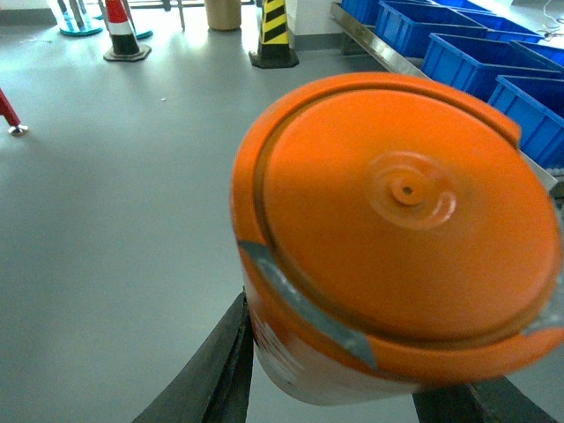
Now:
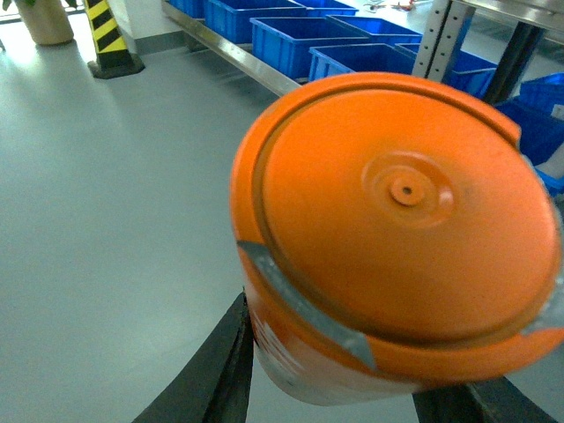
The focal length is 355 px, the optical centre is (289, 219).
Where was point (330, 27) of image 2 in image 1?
[513, 54]
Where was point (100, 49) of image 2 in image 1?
[265, 41]
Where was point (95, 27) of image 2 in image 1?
[267, 20]
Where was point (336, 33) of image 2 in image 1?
[520, 61]
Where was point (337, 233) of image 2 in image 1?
moved
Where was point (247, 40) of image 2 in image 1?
[418, 55]
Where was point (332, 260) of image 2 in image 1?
moved
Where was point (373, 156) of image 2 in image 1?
moved
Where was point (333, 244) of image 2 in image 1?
moved
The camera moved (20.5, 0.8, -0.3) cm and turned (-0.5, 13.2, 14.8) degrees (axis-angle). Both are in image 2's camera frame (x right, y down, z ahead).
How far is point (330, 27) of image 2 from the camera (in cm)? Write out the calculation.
In image 1: (513, 54)
Lens distortion: small
With the camera's turn undone = (513, 54) rotated by (0.5, -13.2, -14.8) degrees = (370, 29)
Disparity in x = 370 - 330 = 40 px
Pixels from centre = 370 - 289 = 81 px
Depth = (focal length × move right - pixels from centre × move ahead) / disparity = (355 × 20.5 - 81 × (-0.3)) / 40 = (7277.5 - (-24.3)) / 40 = 7301.8 / 40 = 182.5 cm
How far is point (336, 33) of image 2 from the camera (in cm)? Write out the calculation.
In image 1: (520, 61)
Lens distortion: small
With the camera's turn undone = (520, 61) rotated by (0.5, -13.2, -14.8) degrees = (377, 34)
Disparity in x = 377 - 336 = 41 px
Pixels from centre = 377 - 289 = 88 px
Depth = (focal length × move right - pixels from centre × move ahead) / disparity = (355 × 20.5 - 88 × (-0.3)) / 41 = (7277.5 - (-26.4)) / 41 = 7303.9 / 41 = 178.1 cm
